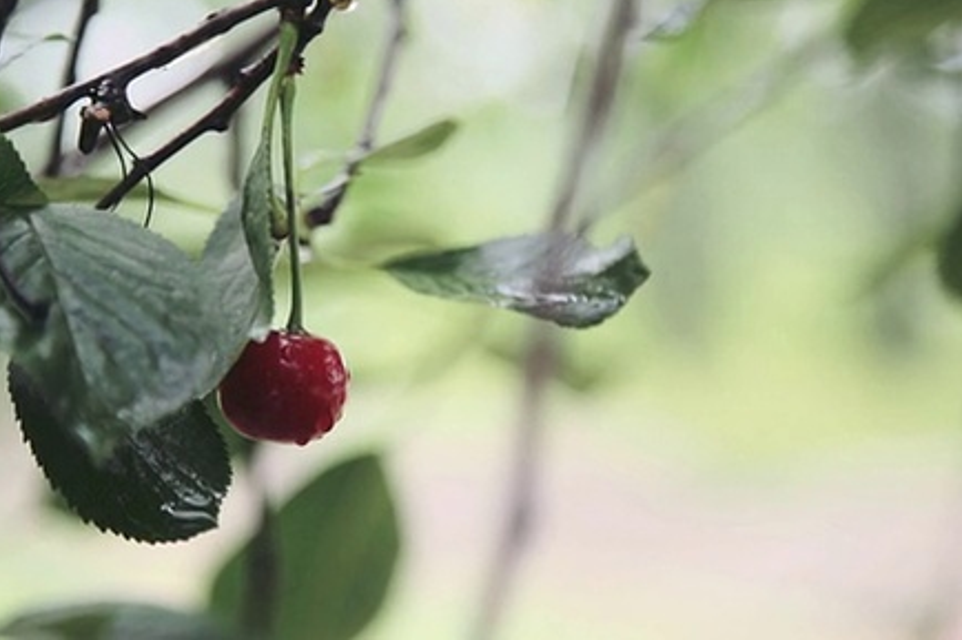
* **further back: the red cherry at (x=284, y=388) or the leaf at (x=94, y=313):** The red cherry
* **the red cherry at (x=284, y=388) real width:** 2 cm
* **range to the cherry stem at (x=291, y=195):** 34 cm
